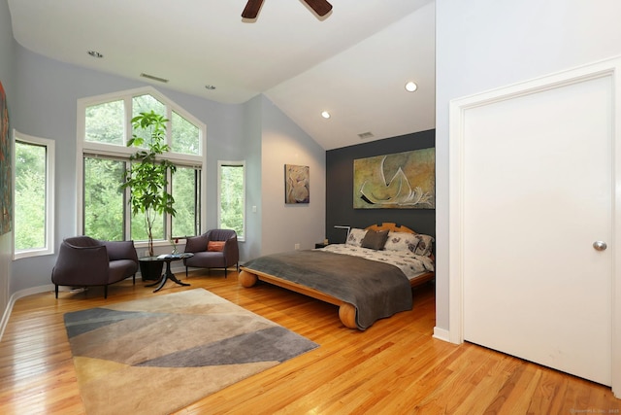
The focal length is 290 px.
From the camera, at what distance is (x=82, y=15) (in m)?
3.29

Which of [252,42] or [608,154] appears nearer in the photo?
[608,154]

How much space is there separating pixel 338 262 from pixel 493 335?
5.86 feet

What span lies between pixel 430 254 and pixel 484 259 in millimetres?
2080

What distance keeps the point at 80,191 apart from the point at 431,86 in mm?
5479

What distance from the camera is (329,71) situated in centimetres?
456

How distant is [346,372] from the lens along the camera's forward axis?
218 cm

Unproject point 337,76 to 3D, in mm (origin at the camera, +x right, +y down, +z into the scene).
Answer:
(416, -2041, 4586)

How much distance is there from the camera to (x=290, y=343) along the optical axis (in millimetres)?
2637

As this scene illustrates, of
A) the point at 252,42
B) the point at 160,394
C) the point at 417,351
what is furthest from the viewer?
the point at 252,42

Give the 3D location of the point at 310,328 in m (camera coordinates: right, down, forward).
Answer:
(0.00, 1.23, 3.01)

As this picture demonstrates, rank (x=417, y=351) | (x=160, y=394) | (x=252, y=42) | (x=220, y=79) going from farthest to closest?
(x=220, y=79) > (x=252, y=42) > (x=417, y=351) > (x=160, y=394)

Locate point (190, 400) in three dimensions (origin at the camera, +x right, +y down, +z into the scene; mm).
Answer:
(-755, 1217, 1855)

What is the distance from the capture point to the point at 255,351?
2.50 m

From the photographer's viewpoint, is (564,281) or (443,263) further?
(443,263)

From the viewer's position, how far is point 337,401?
6.08 feet

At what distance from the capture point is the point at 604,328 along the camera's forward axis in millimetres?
1988

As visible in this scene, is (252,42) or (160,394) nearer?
(160,394)

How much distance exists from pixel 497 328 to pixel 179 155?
5.47 m

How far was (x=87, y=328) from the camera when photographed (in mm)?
2945

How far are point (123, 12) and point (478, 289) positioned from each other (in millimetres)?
4573

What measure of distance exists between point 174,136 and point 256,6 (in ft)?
12.6

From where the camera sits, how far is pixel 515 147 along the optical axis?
2389mm
